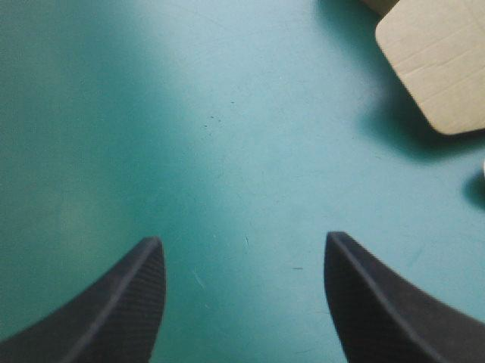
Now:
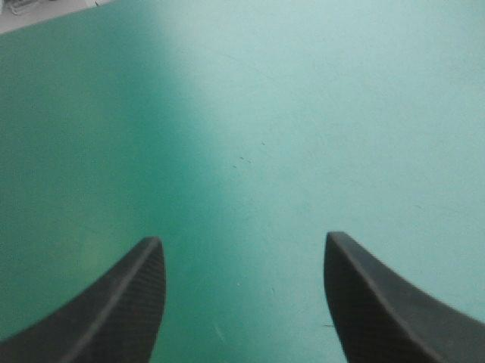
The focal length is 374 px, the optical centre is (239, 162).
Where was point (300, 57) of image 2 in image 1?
[267, 13]
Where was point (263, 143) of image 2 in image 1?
[232, 101]
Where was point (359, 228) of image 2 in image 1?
[325, 180]
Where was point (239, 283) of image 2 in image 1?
[213, 236]
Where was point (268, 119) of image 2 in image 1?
[237, 78]
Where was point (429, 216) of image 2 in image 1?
[388, 166]
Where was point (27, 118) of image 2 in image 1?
out of view
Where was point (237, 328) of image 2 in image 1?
[213, 276]
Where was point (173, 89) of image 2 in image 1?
[139, 48]
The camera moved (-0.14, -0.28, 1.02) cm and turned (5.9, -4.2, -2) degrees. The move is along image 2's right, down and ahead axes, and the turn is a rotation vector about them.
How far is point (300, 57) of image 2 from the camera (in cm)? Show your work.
Same point in image 1: (267, 13)
Lens distortion: small
Without the rotation = (267, 13) rotated by (-5.9, 4.2, 2) degrees = (298, 56)
Shift in x = 298 - 300 = -2 px, too small to triangulate
Estimated depth ≈ 47.4 cm
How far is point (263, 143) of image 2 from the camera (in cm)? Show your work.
Same point in image 1: (232, 101)
Lens distortion: small
Without the rotation = (232, 101) rotated by (-5.9, 4.2, 2) degrees = (261, 140)
Shift in y = 140 - 143 = -3 px, too small to triangulate
Estimated depth ≈ 40.4 cm
